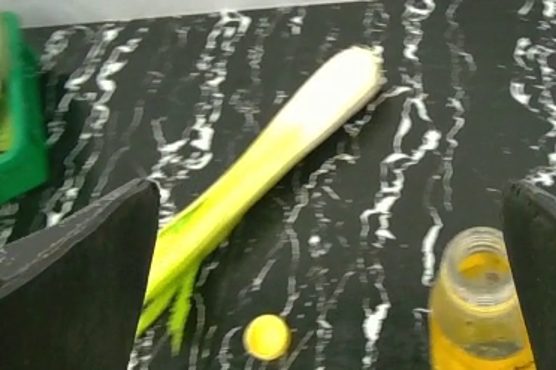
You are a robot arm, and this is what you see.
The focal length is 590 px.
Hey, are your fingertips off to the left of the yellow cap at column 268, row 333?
No

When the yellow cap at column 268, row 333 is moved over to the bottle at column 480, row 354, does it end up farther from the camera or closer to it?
Closer

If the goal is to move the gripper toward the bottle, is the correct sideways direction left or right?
Right

